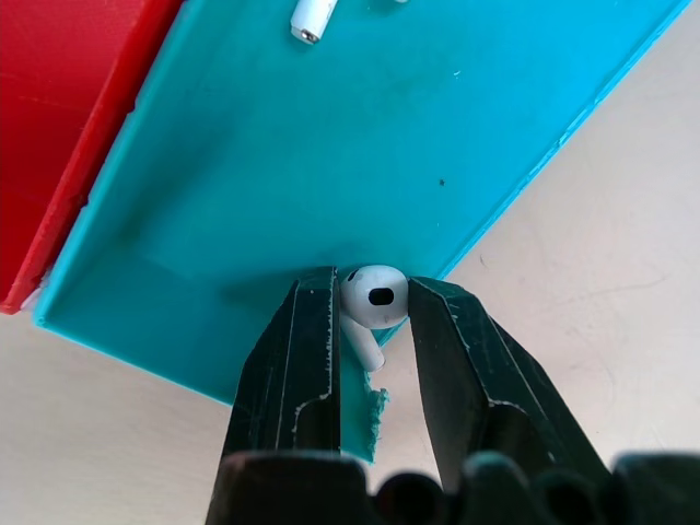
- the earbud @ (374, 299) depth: 9.7 cm
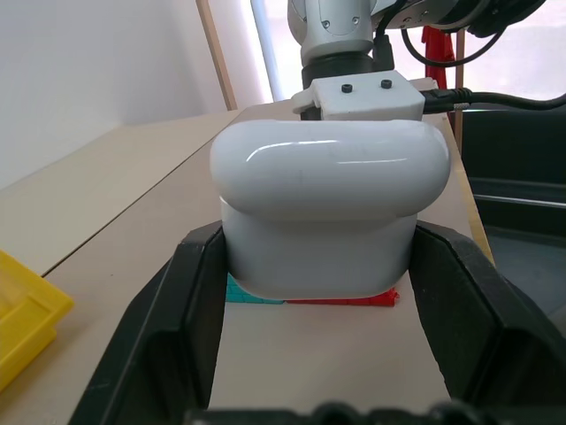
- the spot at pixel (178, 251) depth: 7.7 cm
